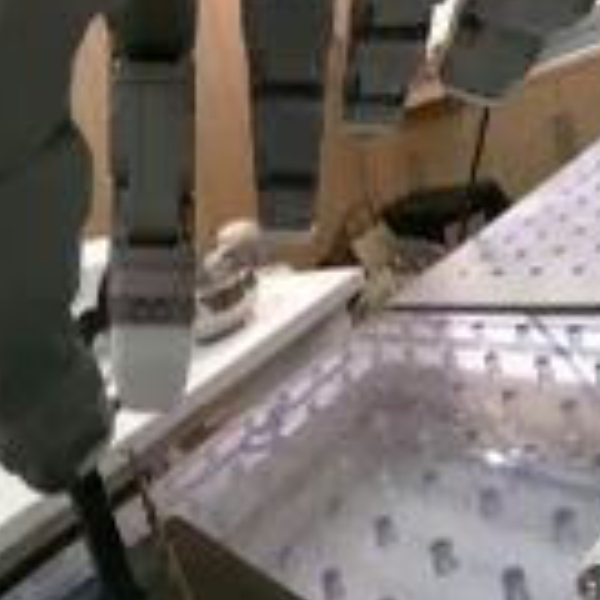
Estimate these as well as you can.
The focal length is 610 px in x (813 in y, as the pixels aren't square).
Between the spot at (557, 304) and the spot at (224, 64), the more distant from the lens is the spot at (224, 64).
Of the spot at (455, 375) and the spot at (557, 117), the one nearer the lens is the spot at (455, 375).
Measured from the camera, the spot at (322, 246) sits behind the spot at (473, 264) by 308 centimetres.
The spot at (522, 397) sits 25 centimetres from the camera.
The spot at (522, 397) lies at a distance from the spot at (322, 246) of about 325 centimetres.
